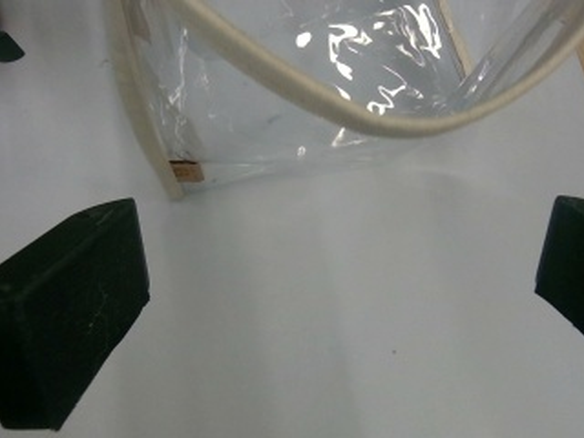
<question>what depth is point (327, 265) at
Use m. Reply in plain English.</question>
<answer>Point (327, 265) has a depth from the camera of 0.290m.</answer>
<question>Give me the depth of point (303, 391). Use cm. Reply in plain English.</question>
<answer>From the lens, point (303, 391) is about 27.9cm away.</answer>
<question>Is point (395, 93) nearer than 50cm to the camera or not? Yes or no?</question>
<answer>Yes</answer>
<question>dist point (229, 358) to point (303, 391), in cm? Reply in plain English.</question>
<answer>From point (229, 358) to point (303, 391) it is 5.8cm.</answer>
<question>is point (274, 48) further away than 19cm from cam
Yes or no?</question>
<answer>Yes</answer>
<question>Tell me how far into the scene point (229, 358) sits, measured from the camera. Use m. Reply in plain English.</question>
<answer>In this image, the depth of point (229, 358) is roughly 0.284m.</answer>
